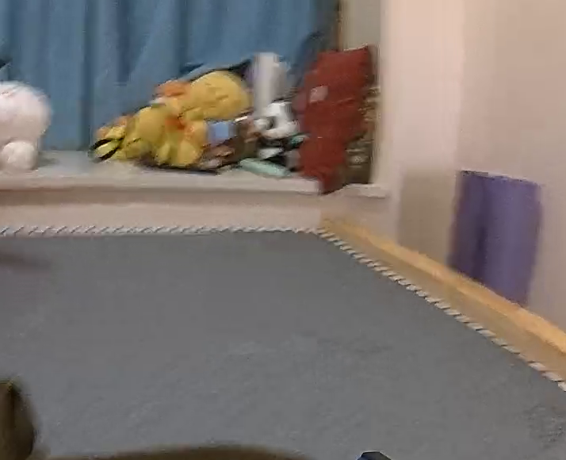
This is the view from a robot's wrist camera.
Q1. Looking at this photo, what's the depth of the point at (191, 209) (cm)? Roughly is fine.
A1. Somewhere near 147 cm.

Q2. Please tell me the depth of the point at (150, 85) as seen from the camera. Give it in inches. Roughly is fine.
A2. Its depth is about 80 in.

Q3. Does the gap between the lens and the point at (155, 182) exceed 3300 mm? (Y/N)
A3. N

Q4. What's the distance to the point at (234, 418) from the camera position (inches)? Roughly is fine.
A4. Depth: 24 in.

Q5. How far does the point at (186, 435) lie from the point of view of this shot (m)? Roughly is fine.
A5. The point at (186, 435) sits about 0.57 m away.

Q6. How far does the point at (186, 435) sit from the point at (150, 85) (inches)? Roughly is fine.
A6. It comes to 66 in.

